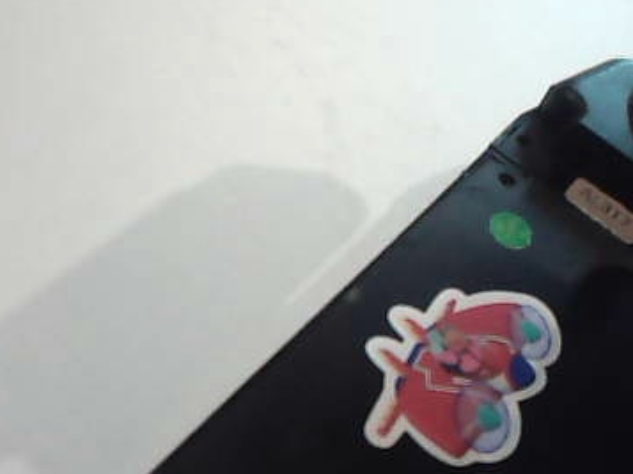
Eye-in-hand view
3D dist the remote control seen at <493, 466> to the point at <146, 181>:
4 inches
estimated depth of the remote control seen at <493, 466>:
5 inches
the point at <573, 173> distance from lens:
7 inches
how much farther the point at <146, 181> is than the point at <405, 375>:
2 inches
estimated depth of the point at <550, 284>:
7 inches
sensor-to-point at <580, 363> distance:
6 inches
